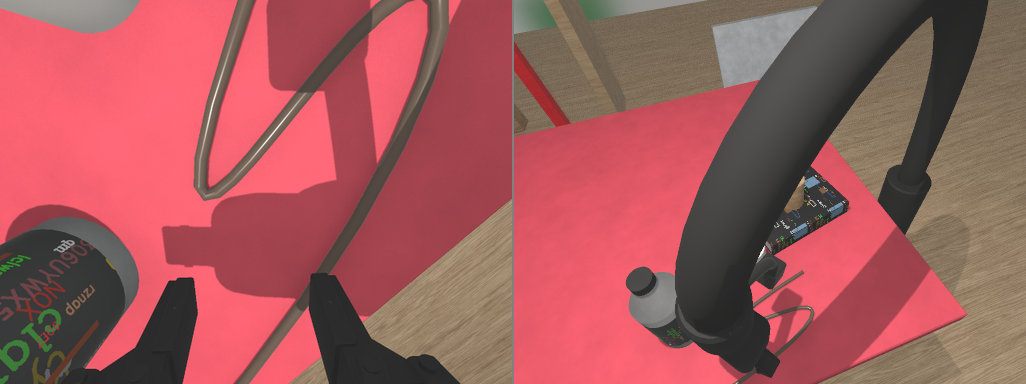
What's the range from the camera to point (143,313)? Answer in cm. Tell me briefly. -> Estimated at 16.6 cm.
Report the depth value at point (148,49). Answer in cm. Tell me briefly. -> Looks like 11.9 cm.
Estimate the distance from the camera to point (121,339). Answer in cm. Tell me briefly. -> 17.5 cm from the camera.
